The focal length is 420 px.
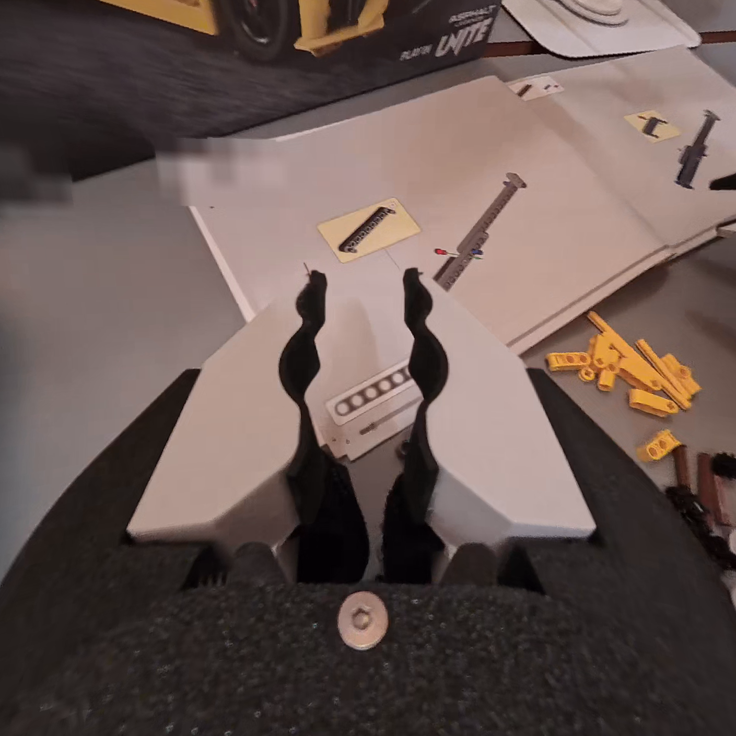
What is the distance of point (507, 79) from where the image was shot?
334 mm

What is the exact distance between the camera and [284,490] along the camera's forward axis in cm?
7.2

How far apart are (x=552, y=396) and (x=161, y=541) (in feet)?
0.248

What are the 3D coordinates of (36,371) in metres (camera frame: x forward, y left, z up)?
(0.183, 0.143, 0.000)

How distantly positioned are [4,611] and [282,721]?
0.040m

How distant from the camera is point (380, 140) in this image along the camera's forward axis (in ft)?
0.890

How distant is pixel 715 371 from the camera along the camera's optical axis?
0.250 metres

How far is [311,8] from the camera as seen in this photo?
21.6 cm

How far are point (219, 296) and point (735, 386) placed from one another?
0.297 meters

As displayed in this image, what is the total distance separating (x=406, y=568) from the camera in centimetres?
17.7

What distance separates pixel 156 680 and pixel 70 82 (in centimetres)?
24.0

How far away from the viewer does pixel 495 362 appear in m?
0.097

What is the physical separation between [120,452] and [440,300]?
8.6 centimetres

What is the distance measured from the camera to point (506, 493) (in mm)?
71

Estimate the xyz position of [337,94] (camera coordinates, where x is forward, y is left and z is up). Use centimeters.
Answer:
(27.8, 2.1, 19.4)

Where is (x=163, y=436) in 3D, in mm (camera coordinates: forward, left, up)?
(80, 38, -12)

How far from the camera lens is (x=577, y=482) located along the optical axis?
72 millimetres
